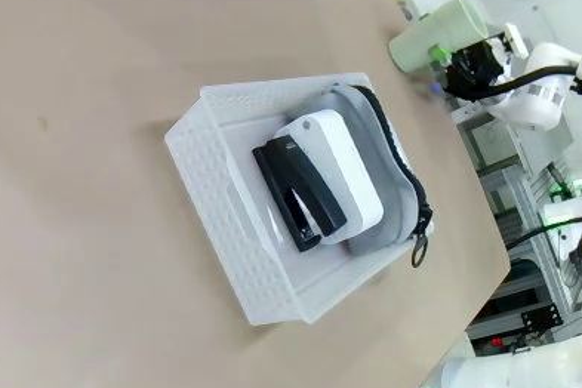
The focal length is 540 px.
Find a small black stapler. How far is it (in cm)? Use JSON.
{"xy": [295, 184], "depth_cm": 53.6}
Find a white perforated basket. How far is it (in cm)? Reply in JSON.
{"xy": [283, 283], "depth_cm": 43.6}
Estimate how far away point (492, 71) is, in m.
0.884
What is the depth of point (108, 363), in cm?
38.0
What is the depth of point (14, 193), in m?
0.355
